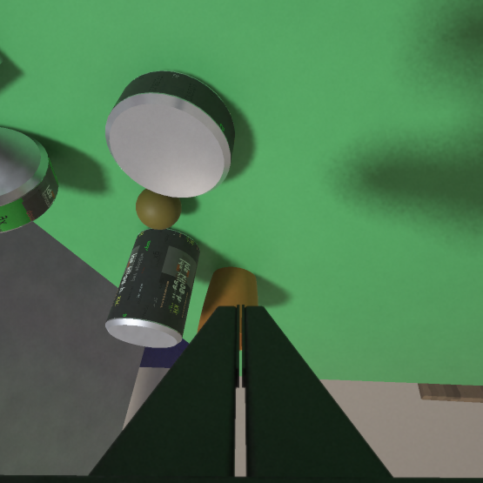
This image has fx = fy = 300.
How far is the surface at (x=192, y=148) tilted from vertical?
90 degrees

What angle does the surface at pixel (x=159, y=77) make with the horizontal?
90 degrees

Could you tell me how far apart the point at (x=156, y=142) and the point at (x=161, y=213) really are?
73 mm

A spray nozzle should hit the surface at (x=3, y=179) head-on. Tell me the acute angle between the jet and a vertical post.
90 degrees

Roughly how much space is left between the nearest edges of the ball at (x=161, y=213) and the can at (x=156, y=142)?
12 mm

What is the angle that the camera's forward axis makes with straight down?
55 degrees

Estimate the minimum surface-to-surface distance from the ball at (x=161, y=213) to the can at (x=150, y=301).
32 mm

